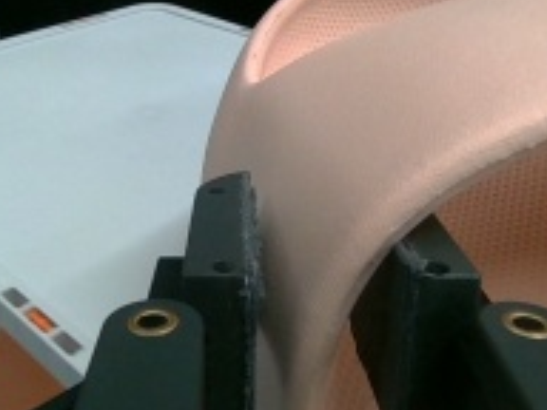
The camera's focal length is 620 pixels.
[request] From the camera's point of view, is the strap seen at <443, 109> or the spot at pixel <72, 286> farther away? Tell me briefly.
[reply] The spot at pixel <72, 286>.
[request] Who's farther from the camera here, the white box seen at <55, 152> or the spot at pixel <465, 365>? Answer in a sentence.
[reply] The white box seen at <55, 152> lies farther out.
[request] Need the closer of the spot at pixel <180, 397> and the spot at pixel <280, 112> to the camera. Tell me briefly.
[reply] Going with the spot at pixel <180, 397>.
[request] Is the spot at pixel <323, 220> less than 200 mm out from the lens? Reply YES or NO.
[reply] YES
